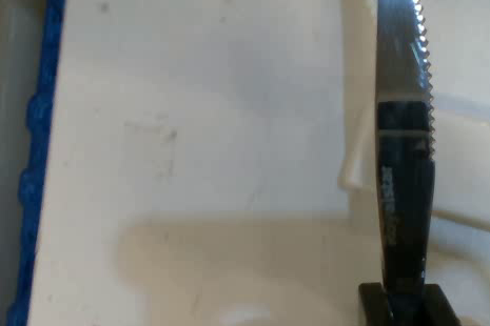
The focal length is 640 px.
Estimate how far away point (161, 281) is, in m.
0.228
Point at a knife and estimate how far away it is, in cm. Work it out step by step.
Location: (406, 158)
Endpoints: (377, 155), (432, 154)
Size in pixels = sqrt((432 - 377)**2 + (155 - 154)**2) = 55 px
Physical size ~ 1.4 cm
Distance from the camera = focal length * physical size / size in pixels = 640 * 1.4 / 55 = 16.3 cm
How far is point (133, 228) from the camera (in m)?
0.228
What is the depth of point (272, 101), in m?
0.219
